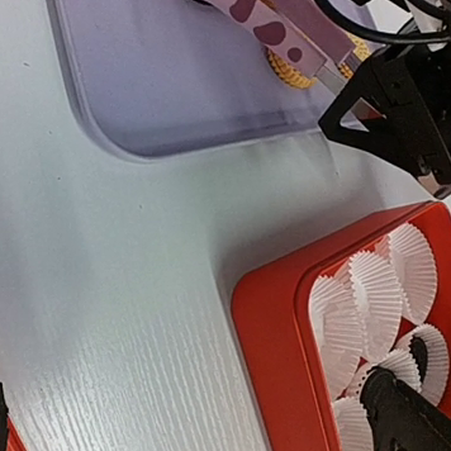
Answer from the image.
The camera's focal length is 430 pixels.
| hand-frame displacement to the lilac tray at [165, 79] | Left 2 centimeters, up 4 centimeters, forward 19 centimeters |
